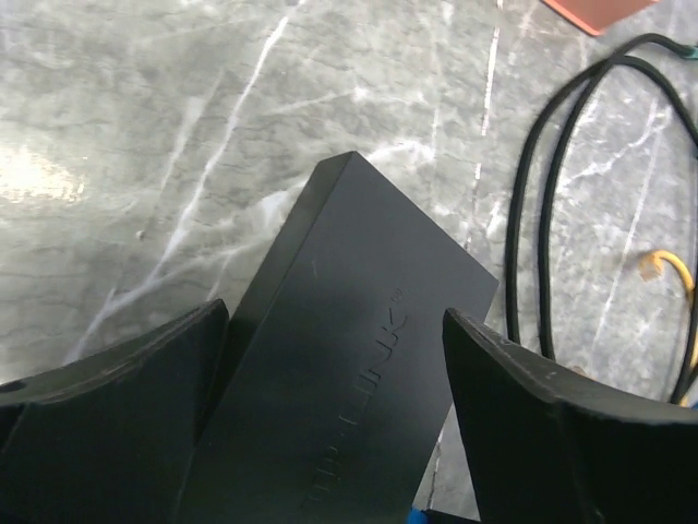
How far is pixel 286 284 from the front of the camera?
0.138 metres

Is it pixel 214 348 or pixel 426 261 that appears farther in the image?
pixel 426 261

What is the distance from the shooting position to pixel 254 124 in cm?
15.9

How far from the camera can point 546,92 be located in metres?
0.262

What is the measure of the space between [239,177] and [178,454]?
0.093 meters

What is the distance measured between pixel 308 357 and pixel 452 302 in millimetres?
72

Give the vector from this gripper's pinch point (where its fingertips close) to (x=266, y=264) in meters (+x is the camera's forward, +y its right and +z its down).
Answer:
(0.007, -0.024, -0.018)

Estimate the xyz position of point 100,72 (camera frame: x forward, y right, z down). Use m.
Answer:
(0.131, -0.076, -0.059)

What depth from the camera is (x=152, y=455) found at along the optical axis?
99 mm

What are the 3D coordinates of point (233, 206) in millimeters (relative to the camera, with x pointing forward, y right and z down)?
(155, -41, -21)

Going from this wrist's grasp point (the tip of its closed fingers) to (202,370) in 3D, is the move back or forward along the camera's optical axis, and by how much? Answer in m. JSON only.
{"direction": "back", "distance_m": 0.018}

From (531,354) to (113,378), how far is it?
0.090 m

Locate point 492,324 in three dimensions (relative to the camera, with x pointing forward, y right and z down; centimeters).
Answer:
(24.0, 8.1, 3.4)

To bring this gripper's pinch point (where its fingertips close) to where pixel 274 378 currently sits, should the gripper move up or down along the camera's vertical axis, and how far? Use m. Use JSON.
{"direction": "down", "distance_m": 0.019}

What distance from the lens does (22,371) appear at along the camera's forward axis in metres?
0.122

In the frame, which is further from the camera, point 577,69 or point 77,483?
point 577,69

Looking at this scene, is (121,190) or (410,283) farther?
(410,283)

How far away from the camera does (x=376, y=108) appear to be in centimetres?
19.0

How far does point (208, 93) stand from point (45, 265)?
0.252ft

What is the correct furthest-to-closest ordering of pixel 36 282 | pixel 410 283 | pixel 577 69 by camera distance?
pixel 577 69 → pixel 410 283 → pixel 36 282

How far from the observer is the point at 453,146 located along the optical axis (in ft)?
0.713

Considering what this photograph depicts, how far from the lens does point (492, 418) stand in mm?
98

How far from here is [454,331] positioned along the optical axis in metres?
0.133

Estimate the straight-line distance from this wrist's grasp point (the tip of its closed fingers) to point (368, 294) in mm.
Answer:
17

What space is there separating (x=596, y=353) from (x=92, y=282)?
0.318m

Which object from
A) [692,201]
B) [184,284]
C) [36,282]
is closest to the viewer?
[36,282]

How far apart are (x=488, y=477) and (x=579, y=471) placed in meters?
0.044
